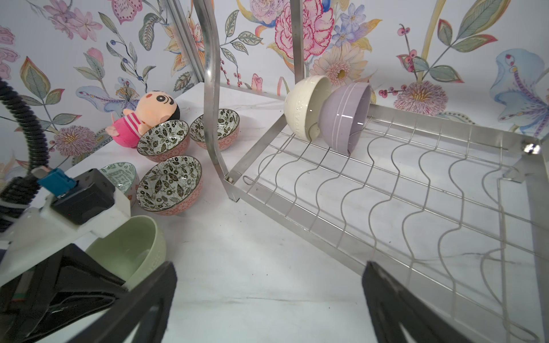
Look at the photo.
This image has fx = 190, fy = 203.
- point (72, 139) behind point (55, 311) (depth): 14.2 inches.
- measured depth of point (427, 39): 14.1 inches.
- distance from camera to point (259, 332): 9.1 inches.
- nearer of point (60, 226) and point (186, 82): Point (60, 226).
- true distance point (427, 39) to point (60, 226): 22.4 inches.
- lens-to-point (374, 273) distance: 3.3 inches.
